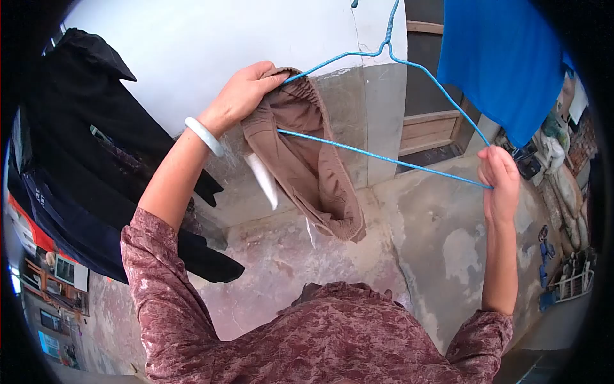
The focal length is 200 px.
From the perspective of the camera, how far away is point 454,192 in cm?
134.2

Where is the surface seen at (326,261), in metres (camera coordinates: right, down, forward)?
(0.169, 0.437, 1.426)

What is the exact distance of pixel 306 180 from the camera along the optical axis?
0.423m

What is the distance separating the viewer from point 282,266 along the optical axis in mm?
1469

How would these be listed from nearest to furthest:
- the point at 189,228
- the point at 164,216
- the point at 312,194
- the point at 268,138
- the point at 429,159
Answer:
1. the point at 164,216
2. the point at 268,138
3. the point at 312,194
4. the point at 189,228
5. the point at 429,159

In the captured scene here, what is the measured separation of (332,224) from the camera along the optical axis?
0.447 m

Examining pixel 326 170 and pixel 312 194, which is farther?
pixel 312 194

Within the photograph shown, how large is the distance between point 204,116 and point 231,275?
0.584 meters

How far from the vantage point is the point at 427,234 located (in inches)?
50.99

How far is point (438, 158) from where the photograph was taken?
4.910 feet

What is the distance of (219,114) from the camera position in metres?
0.208

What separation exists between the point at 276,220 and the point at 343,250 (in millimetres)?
604

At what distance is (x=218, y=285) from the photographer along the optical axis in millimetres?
1497

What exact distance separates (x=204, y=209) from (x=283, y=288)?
0.872 metres

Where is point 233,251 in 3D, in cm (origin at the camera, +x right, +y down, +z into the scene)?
(-62.2, 42.9, 162.5)

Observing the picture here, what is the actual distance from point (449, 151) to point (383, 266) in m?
1.304

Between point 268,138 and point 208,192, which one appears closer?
point 268,138

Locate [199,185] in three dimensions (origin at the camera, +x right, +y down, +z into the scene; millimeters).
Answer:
(-426, -72, 724)

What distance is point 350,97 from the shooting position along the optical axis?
864 millimetres

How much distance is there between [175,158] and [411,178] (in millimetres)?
1694

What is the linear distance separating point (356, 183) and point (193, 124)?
1.438 m

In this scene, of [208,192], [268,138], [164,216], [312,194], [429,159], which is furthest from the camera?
[429,159]

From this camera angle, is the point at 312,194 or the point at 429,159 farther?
the point at 429,159
